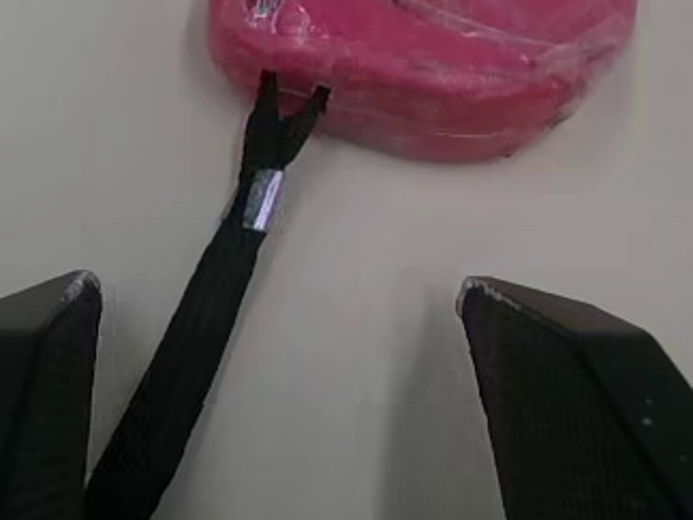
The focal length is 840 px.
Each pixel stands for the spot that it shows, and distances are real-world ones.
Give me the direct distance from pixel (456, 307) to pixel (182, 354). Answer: Close to 37 millimetres.
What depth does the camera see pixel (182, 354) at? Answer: The camera is 102 millimetres from pixel (182, 354).
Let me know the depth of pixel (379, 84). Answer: 109 millimetres, roughly.
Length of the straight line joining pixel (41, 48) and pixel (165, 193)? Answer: 31 millimetres
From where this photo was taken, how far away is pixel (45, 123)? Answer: Its depth is about 113 millimetres.
